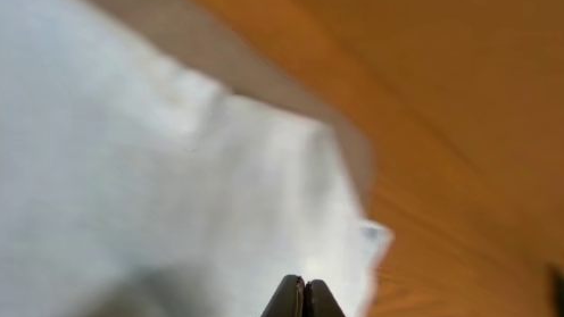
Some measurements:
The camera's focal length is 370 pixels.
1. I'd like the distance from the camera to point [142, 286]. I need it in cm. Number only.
20.3
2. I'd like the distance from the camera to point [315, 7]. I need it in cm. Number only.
38.8
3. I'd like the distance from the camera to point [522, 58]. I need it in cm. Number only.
40.4
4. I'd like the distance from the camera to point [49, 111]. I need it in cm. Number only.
19.5
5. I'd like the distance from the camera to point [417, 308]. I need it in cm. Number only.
41.4
